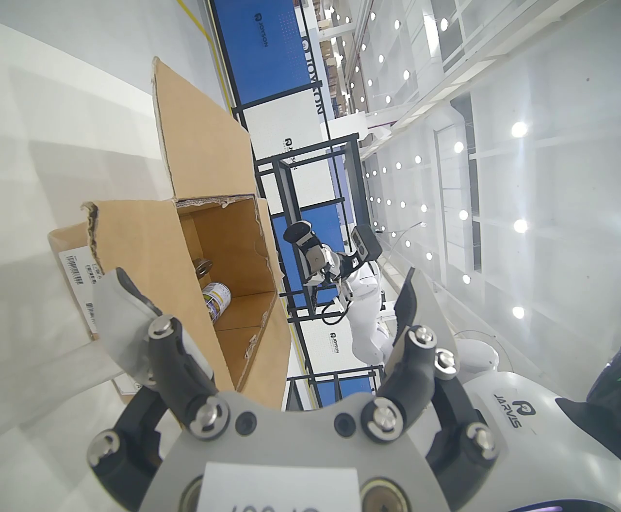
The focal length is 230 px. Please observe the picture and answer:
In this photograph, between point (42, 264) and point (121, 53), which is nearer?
point (42, 264)

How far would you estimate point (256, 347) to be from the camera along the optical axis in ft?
1.164

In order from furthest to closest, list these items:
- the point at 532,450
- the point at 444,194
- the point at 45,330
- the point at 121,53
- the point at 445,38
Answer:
the point at 444,194 → the point at 445,38 → the point at 121,53 → the point at 532,450 → the point at 45,330

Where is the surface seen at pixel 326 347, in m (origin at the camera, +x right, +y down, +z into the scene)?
(0.419, 1.238, 3.272)

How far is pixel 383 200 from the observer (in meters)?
6.603

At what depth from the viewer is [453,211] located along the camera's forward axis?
15.597 feet

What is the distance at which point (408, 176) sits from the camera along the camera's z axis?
575.0 centimetres

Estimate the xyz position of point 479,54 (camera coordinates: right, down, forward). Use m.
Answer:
(2.771, -3.124, 3.182)

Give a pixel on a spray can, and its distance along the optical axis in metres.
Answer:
(217, 297), 0.446 metres

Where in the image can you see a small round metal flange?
(203, 267)

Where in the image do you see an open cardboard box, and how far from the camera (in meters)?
(204, 160), 0.258 meters

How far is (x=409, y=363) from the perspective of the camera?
0.071 metres

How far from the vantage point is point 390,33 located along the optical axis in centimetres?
442.4

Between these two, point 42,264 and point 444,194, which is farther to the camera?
point 444,194

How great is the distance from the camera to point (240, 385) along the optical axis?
280 mm

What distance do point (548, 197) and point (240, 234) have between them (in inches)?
189.22

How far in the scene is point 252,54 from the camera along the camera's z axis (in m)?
2.697

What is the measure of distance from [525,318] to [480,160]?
2.948 metres

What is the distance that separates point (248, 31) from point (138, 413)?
12.545 feet

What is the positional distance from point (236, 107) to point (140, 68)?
1664mm
